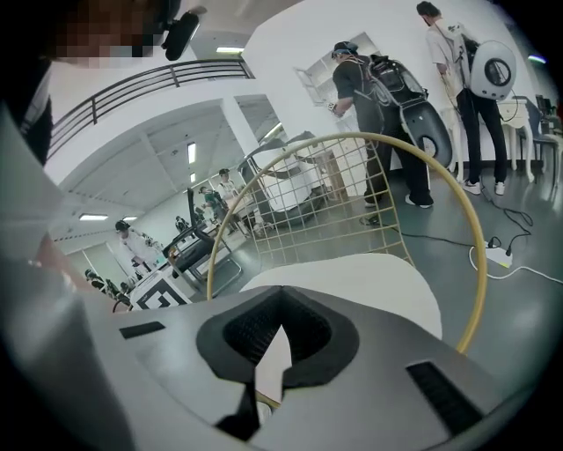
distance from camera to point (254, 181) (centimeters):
40.5
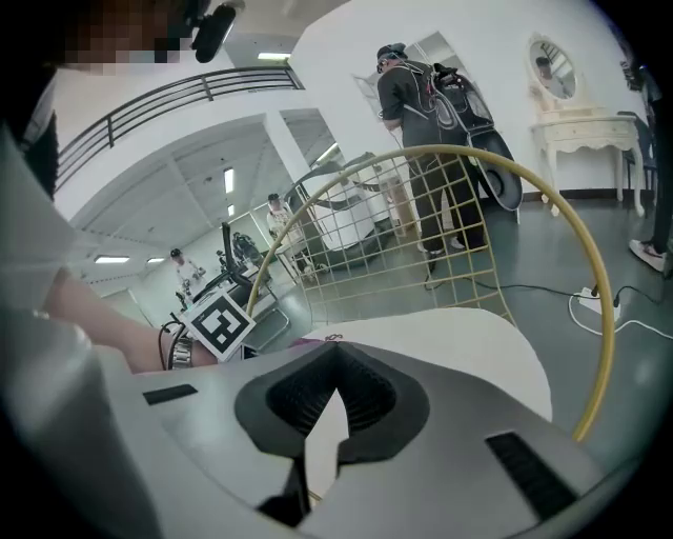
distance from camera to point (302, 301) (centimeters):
161.2
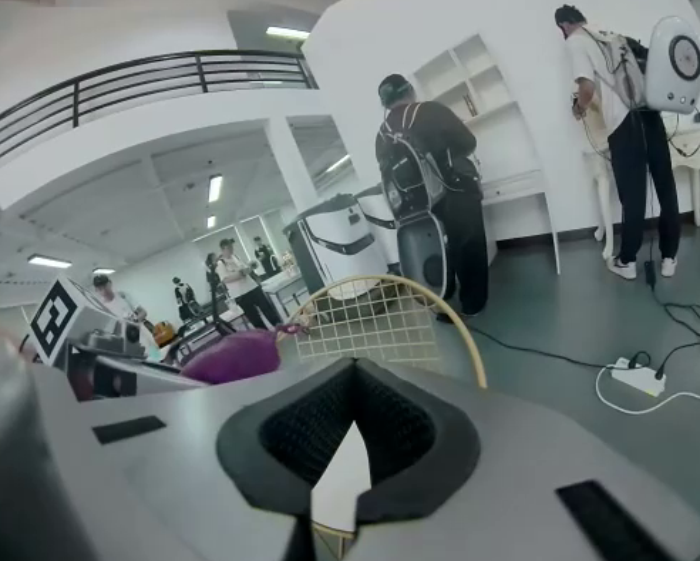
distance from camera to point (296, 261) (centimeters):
208.4
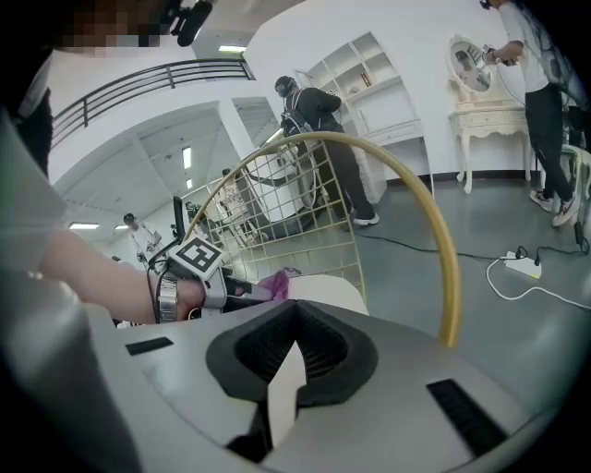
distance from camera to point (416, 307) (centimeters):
46.2
